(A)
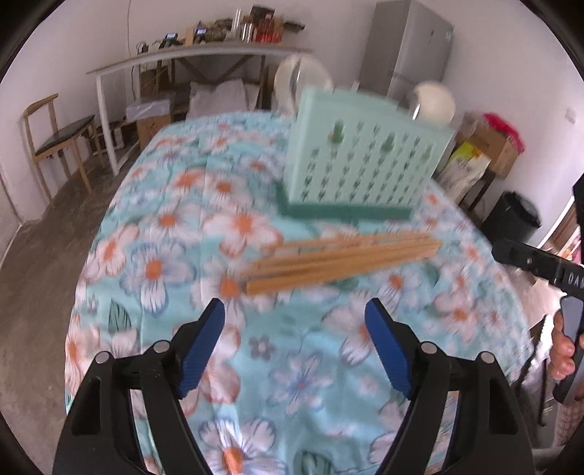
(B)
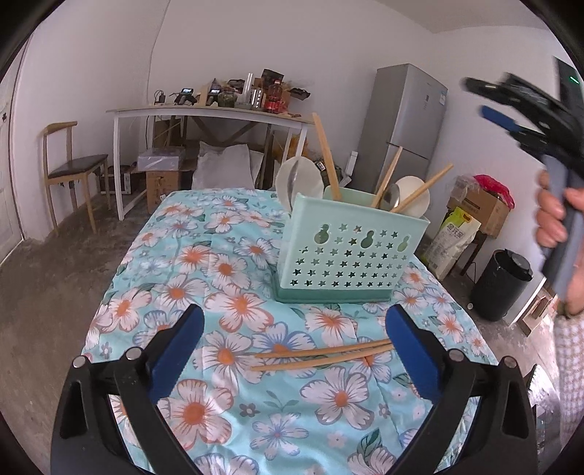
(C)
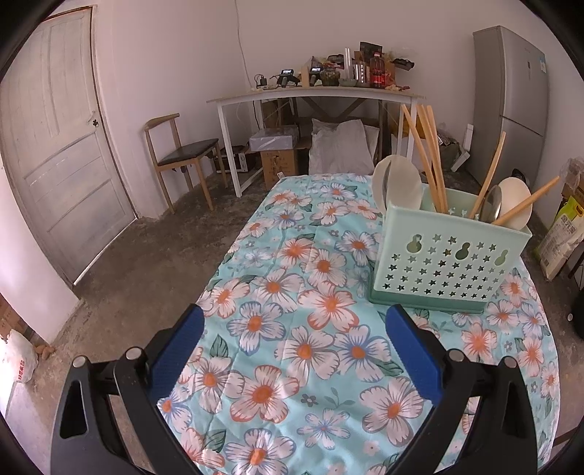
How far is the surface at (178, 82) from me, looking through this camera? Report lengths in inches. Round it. 51 inches.
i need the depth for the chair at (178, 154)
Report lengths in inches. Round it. 52 inches.
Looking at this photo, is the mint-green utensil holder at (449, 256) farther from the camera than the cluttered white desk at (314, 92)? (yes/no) No.
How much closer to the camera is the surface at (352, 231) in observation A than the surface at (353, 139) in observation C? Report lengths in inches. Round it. 49 inches.
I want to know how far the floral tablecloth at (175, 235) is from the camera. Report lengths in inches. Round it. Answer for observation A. 7 inches.
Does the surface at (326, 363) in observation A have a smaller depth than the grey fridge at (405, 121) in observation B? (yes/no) Yes.
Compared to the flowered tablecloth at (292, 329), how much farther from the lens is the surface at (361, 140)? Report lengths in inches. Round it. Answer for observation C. 49 inches.
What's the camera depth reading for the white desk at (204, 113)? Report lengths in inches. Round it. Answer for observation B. 38 inches.
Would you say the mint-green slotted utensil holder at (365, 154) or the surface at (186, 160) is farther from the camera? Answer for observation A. The surface at (186, 160).
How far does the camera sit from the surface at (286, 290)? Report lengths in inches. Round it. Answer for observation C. 11 inches.
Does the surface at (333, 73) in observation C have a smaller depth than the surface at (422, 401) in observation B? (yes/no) No.
